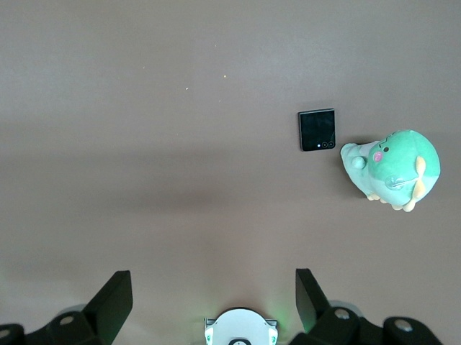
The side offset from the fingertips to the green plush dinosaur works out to 0.27m to the right.
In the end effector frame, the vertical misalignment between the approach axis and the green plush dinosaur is 0.04m up.
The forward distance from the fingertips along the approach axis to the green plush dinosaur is 0.27m.
